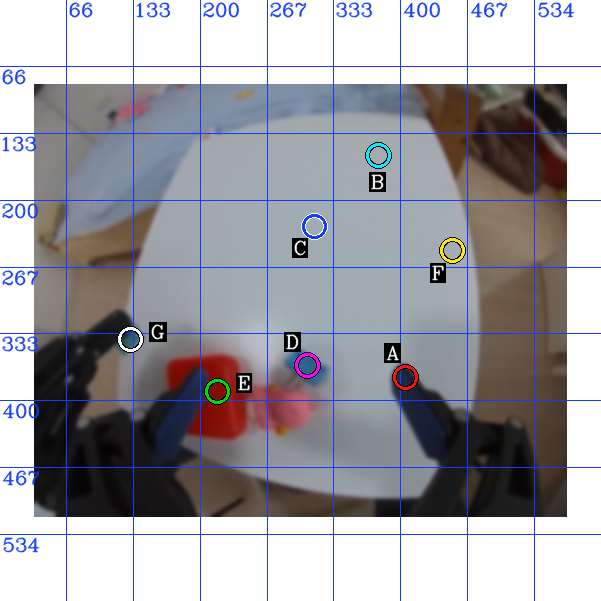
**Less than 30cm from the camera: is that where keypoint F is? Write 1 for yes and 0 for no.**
1

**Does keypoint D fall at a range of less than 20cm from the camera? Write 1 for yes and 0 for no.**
1

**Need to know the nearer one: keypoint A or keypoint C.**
Keypoint A.

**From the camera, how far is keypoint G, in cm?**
13.7cm.

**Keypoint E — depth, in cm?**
13.8cm.

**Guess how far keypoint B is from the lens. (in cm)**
17.7cm.

